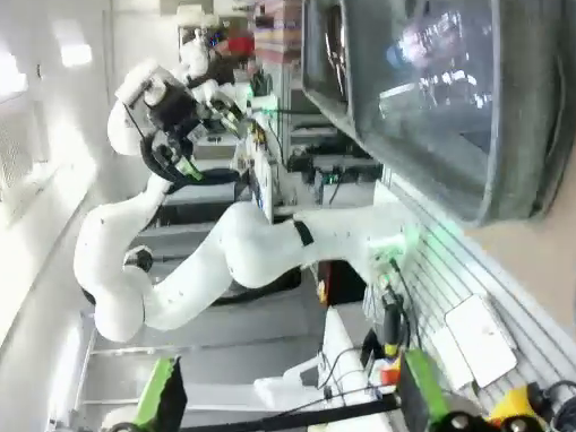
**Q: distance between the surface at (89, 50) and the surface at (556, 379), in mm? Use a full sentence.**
As the crow flies, the surface at (89, 50) to the surface at (556, 379) is 4730 mm.

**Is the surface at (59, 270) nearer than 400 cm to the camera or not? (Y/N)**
Y

